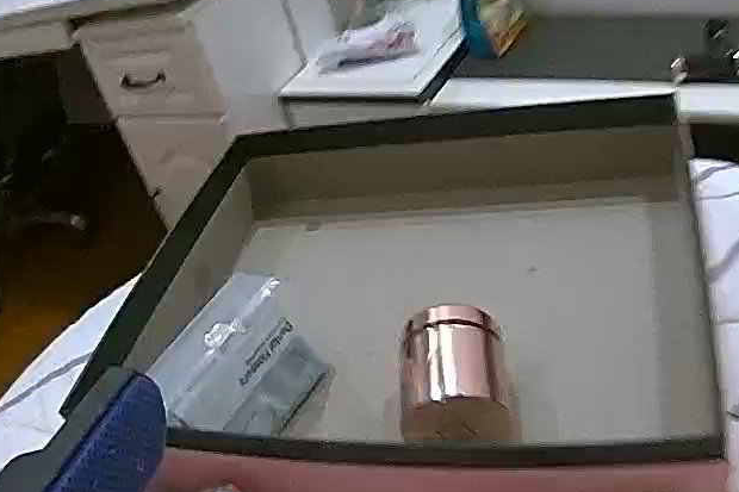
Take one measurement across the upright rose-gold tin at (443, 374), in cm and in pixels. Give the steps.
Physical size ≈ 4.2 cm
Edges: (399, 374), (504, 374)
Apparent size = 504 - 399 = 105 px
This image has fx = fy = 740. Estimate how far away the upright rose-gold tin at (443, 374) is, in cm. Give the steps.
Distance = focal length × physical size / apparent size = 740 × 4.2 / 105 = 29.6 cm
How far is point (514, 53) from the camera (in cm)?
134.1
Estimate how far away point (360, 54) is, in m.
1.331
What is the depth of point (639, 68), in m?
1.205
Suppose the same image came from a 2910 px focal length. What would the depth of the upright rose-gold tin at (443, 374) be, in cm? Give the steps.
Distance = focal length × physical size / apparent size = 2910 × 4.2 / 105 = 116.4 cm
